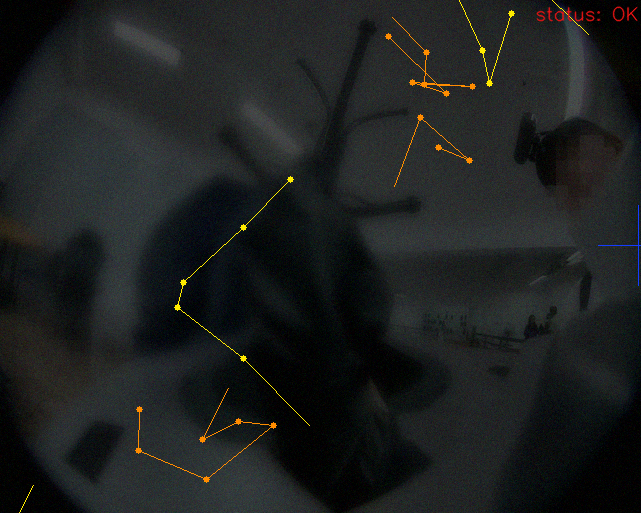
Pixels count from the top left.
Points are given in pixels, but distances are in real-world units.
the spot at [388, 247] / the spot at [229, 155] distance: 10.5 ft.
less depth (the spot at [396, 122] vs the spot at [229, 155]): The spot at [396, 122].
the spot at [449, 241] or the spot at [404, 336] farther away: The spot at [449, 241].
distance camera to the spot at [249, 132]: 6.7 ft.
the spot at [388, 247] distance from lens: 7.7 ft.
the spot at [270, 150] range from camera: 7.8 ft.
